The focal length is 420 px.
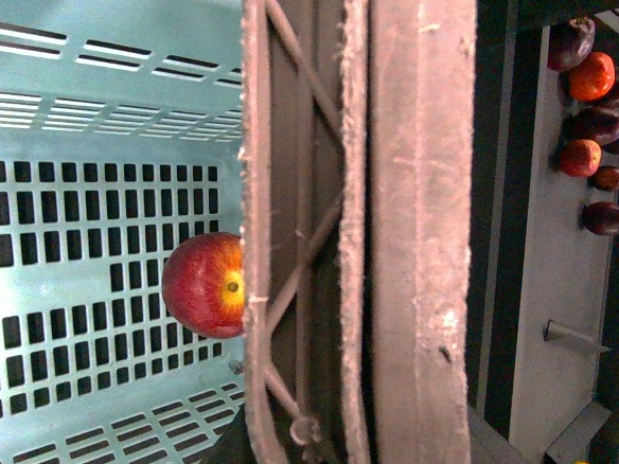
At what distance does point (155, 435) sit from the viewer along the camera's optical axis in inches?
11.14

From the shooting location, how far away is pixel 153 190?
1.024ft

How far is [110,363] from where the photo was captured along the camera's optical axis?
30.3cm

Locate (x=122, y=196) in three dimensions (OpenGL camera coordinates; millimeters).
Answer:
(-133, 25, -298)

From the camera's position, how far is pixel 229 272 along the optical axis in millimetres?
288

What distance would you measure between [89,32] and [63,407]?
257 mm

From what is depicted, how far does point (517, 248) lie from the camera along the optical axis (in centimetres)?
63.1

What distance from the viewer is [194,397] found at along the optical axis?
1.069ft

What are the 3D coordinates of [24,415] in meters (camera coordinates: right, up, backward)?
(-0.188, -0.122, -0.271)

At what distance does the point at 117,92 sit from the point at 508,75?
1.665ft

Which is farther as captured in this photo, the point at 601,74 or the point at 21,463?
the point at 601,74

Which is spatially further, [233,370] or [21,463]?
[233,370]

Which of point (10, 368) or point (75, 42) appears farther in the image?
point (10, 368)

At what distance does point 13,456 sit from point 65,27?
265mm

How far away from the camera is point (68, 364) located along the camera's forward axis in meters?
0.290

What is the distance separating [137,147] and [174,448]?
205mm

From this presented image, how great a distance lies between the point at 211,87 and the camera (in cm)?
20.5

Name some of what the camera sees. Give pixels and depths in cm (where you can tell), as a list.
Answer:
- basket floor (59, 206): 27.5 cm
- apple (205, 285): 28.4 cm
- handle (575, 337)
